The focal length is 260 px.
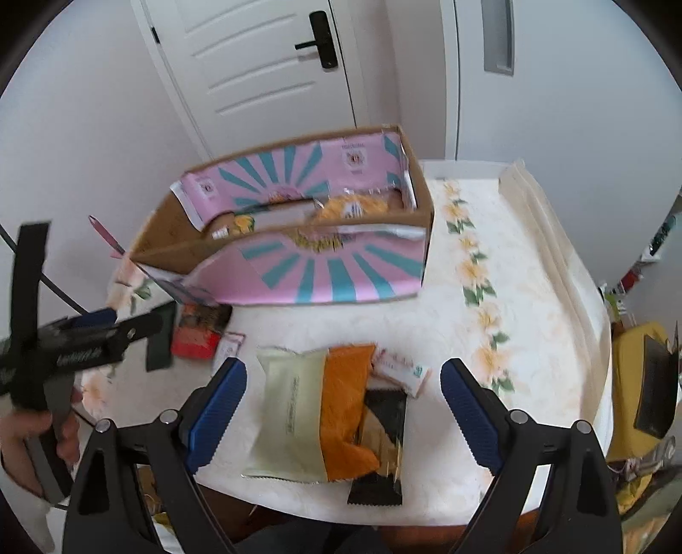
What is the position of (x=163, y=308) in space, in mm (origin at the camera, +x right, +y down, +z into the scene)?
(-247, 24, 301)

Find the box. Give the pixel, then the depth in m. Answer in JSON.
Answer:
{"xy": [333, 273], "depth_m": 0.230}

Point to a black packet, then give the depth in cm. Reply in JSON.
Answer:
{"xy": [380, 452], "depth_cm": 17.2}

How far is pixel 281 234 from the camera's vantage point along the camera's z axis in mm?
189

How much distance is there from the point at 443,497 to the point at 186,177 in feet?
1.60

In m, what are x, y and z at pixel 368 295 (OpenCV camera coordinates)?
(0.025, 0.004, 0.249)

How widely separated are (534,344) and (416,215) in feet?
0.56

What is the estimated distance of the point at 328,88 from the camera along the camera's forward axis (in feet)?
2.77

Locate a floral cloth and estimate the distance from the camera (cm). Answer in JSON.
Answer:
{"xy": [512, 298], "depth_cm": 22.9}

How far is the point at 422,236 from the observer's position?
0.601 feet

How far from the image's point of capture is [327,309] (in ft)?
0.86

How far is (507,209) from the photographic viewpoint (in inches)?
11.61

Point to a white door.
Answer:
(264,64)

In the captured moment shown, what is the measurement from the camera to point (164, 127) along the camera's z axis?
0.81 metres

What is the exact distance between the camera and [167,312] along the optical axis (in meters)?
0.30

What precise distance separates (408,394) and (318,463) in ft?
0.31

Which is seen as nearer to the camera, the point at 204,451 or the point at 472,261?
the point at 204,451

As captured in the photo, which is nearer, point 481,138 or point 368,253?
point 368,253

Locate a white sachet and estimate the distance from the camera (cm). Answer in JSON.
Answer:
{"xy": [403, 369], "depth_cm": 21.4}

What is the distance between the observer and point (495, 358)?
0.666 feet

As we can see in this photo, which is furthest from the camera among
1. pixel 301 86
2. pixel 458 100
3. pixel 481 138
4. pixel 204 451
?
pixel 301 86

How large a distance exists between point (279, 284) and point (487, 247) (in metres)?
0.24
